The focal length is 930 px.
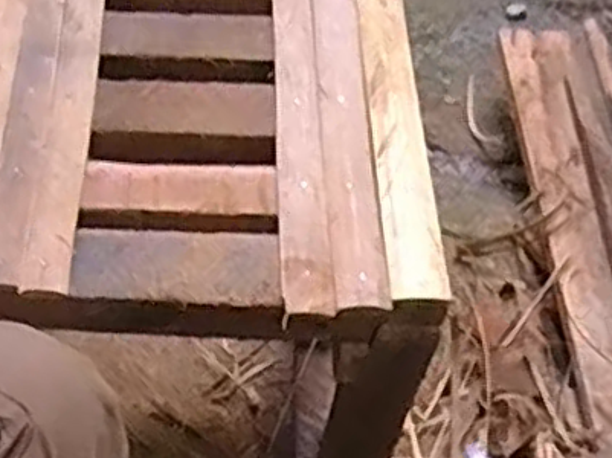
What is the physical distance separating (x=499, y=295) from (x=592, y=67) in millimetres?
372

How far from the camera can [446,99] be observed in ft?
4.315

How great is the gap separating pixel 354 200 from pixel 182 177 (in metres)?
0.119

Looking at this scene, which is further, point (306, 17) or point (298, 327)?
point (306, 17)

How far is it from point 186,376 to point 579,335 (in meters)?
0.416

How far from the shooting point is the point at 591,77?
124.3cm

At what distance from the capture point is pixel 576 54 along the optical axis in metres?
1.271

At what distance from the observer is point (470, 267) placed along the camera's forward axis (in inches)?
42.96

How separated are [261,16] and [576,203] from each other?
0.516m

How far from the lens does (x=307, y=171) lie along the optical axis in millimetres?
639

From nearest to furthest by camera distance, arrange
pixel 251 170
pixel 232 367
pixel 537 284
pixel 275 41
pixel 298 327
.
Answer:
1. pixel 298 327
2. pixel 251 170
3. pixel 275 41
4. pixel 232 367
5. pixel 537 284

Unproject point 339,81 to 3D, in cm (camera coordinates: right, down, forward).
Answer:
(2.3, -10.8, 69.6)

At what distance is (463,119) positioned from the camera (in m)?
1.291

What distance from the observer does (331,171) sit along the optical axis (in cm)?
63.8

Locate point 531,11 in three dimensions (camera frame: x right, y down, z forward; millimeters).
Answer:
(331, -321, 1438)

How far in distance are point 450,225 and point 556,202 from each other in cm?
12.1

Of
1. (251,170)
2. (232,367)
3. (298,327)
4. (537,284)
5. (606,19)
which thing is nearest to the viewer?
(298,327)

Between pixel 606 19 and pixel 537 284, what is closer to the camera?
pixel 537 284

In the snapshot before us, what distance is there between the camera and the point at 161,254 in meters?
0.591

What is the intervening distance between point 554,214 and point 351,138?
50.8cm

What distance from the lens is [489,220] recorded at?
1163mm

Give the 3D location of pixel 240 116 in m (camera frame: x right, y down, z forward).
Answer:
(-0.048, -0.081, 0.674)
